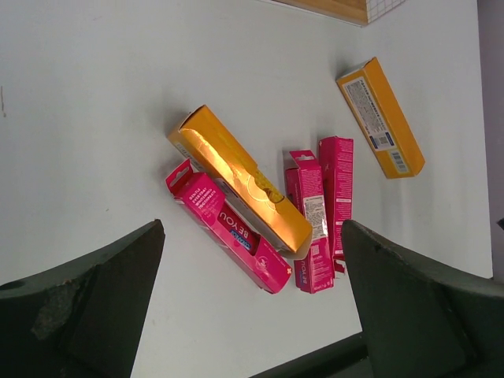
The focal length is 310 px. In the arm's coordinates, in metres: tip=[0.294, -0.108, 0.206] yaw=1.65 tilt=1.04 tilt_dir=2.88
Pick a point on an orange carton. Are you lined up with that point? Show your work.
Orange carton: at (201, 138)
Where the gripper would land if lowered straight down: (159, 220)
Offset right in the image ≈ 0.026 m
Offset up in the image ≈ 0.078 m
Image right, in the arm's axes = (cos(yaw), sin(yaw)) = (cos(1.65), sin(1.65)) = (-0.079, 0.997)
Image up, in the arm's axes = (-sin(yaw), cos(yaw)) = (-0.997, -0.079)
Move = offset right × image right + offset up × image up = 0.026 × (-0.079, 0.997) + 0.078 × (-0.997, -0.079) = (-0.080, 0.020) m
Goal = tip + move = (0.294, -0.108) + (-0.080, 0.020) = (0.214, -0.088) m
Length of the move = √((-0.080)² + 0.020²) = 0.082 m
Lined up (within 0.02 m)? 0.082 ≥ 0.02, so no
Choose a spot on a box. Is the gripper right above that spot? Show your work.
Box: at (368, 94)
Where the gripper would land if lowered straight down: (159, 220)
Offset right in the image ≈ 0.277 m
Offset up in the image ≈ 0.174 m
Image right, in the arm's axes = (cos(yaw), sin(yaw)) = (cos(1.65), sin(1.65)) = (-0.079, 0.997)
Image up, in the arm's axes = (-sin(yaw), cos(yaw)) = (-0.997, -0.079)
Move = offset right × image right + offset up × image up = 0.277 × (-0.079, 0.997) + 0.174 × (-0.997, -0.079) = (-0.195, 0.262) m
Goal = tip + move = (0.294, -0.108) + (-0.195, 0.262) = (0.099, 0.154) m
Length of the move = √((-0.195)² + 0.262²) = 0.327 m
Lined up (within 0.02 m)? 0.327 ≥ 0.02, so no
